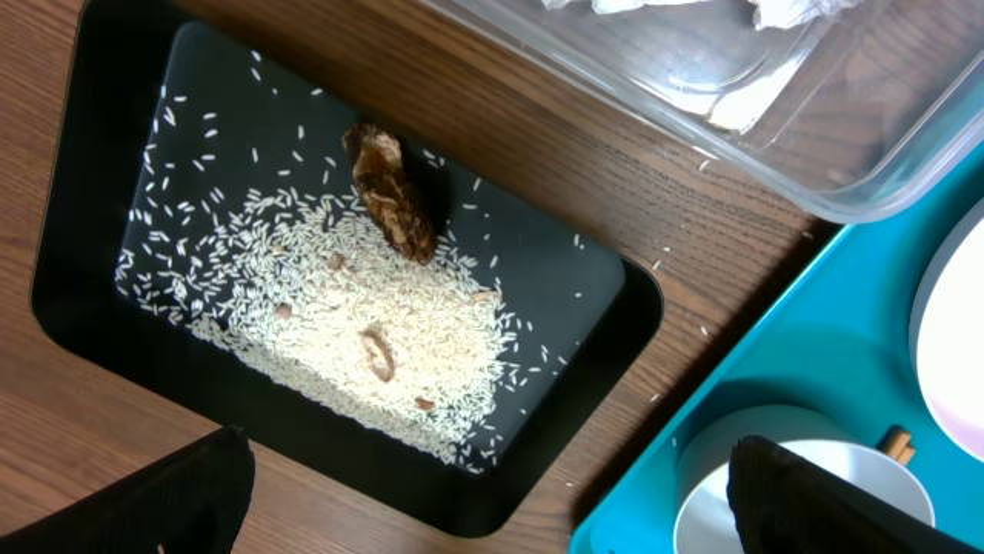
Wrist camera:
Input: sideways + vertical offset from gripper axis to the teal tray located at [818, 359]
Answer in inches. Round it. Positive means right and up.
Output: 7, -3
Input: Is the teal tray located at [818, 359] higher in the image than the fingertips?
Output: yes
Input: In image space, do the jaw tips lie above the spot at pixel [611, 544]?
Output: yes
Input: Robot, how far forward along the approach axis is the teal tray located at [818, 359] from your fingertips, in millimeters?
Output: 147
